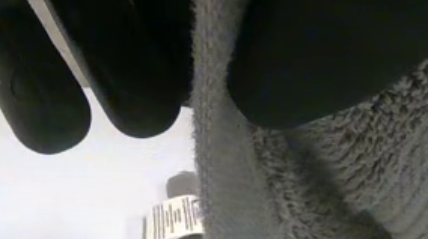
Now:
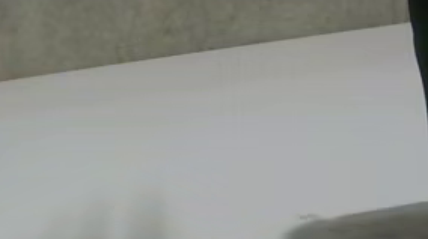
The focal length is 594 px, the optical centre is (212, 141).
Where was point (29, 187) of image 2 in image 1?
out of view
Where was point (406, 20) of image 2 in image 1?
hidden
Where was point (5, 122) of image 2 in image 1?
out of view
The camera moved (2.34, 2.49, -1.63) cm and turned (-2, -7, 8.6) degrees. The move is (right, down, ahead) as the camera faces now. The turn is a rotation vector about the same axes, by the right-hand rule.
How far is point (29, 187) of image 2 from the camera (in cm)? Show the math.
In image 1: out of view, so can't triangulate
Depth by eye ≈ 39.7 cm
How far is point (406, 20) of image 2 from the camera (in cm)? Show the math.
In image 1: hidden, so can't triangulate
Depth by eye ≈ 70.4 cm
